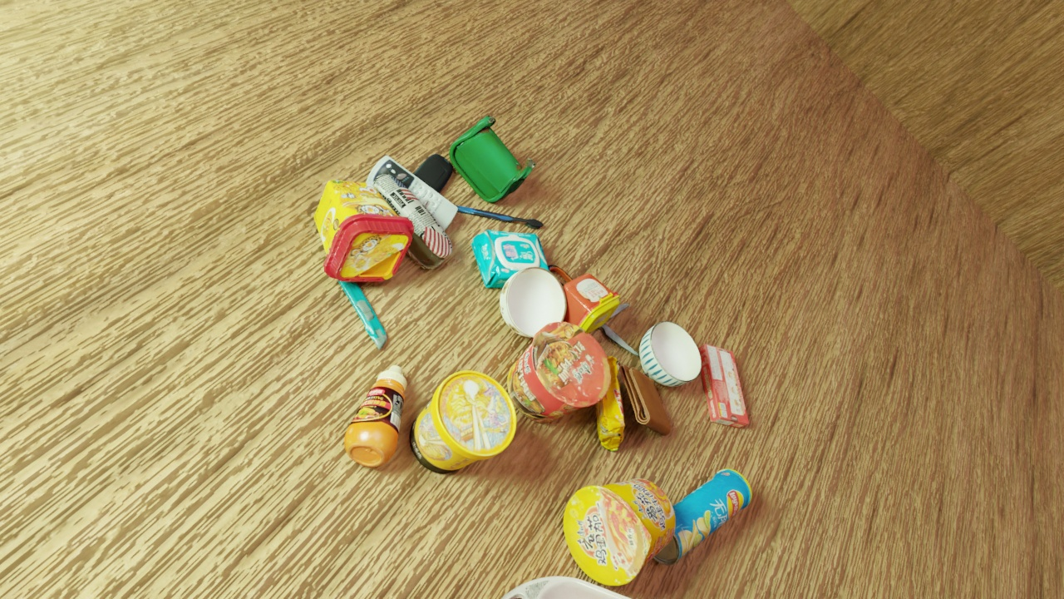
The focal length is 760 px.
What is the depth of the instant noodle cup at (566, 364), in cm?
116.0
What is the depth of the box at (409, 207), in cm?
117.5
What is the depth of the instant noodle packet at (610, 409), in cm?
120.4
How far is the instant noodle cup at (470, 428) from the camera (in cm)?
102.1
